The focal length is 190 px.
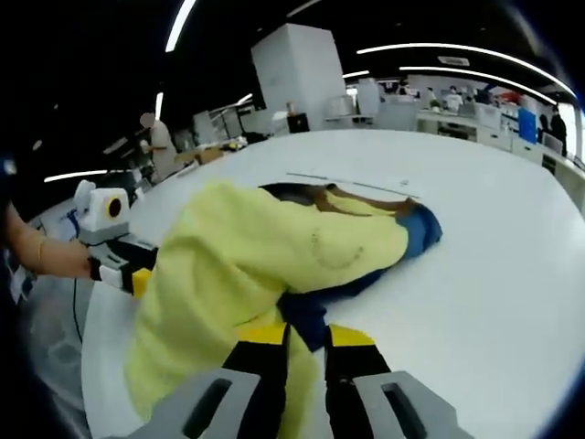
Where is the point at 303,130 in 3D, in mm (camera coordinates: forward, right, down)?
(2494, 18, -1512)

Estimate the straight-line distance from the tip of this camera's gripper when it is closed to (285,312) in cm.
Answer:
2.4

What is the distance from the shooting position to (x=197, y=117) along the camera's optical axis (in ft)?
14.508

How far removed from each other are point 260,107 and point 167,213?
334.8 cm

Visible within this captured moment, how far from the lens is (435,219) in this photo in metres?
0.160

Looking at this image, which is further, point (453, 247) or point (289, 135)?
point (289, 135)

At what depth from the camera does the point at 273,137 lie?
1255 mm

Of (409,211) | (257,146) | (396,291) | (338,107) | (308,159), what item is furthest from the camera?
(338,107)

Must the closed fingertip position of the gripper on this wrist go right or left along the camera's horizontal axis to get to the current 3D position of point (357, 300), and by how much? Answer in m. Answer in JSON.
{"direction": "right", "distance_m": 0.029}

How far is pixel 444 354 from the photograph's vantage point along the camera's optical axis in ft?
0.262

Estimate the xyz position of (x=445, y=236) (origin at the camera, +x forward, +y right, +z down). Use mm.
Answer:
(160, 146, 1)

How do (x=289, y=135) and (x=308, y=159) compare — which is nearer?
(x=308, y=159)

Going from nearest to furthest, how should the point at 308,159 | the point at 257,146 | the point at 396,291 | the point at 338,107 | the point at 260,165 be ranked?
the point at 396,291 < the point at 308,159 < the point at 260,165 < the point at 257,146 < the point at 338,107

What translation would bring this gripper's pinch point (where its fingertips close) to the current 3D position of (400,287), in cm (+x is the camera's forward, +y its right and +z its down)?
(0.3, 6.3, -1.6)

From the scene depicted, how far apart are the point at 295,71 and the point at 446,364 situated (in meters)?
3.080

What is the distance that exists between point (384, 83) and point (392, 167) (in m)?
5.119

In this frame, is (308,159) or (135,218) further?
(135,218)

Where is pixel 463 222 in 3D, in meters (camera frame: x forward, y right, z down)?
(0.167, 0.187, -0.015)

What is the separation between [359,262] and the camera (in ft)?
0.416

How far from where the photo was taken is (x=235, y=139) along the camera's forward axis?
1.156m

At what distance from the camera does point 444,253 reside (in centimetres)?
14.4

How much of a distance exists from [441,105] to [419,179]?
5122 millimetres

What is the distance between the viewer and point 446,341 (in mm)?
86

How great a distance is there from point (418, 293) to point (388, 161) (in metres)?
0.333

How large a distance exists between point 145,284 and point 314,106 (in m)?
2.923

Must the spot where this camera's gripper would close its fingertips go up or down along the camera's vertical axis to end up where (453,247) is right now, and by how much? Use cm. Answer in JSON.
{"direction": "up", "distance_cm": 4.4}

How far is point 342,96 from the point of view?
1980 mm
